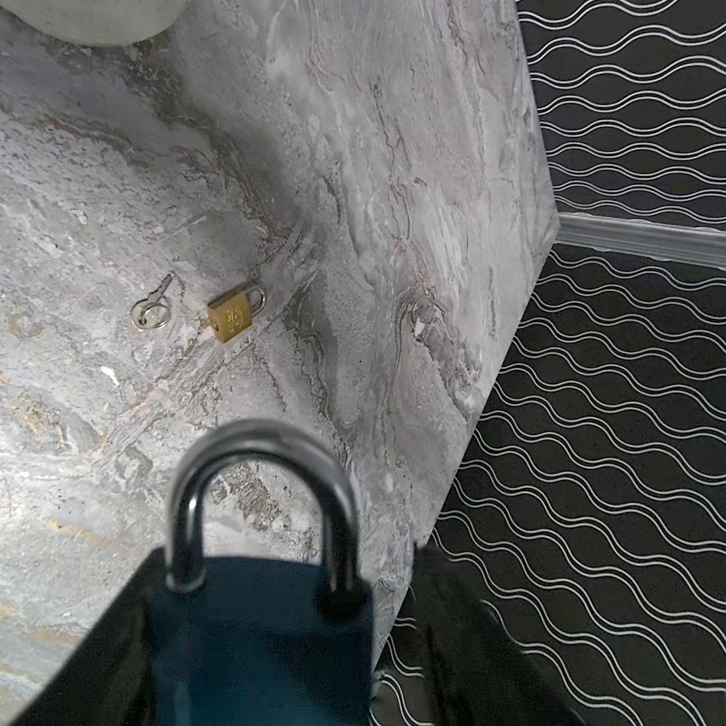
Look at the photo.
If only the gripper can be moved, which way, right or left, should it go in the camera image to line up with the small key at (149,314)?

left

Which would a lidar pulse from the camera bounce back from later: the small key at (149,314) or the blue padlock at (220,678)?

the small key

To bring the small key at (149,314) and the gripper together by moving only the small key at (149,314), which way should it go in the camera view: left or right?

right

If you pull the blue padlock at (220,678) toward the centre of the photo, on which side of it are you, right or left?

right

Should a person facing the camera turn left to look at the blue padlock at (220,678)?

no

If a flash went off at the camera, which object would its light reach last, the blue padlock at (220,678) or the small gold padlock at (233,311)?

the small gold padlock

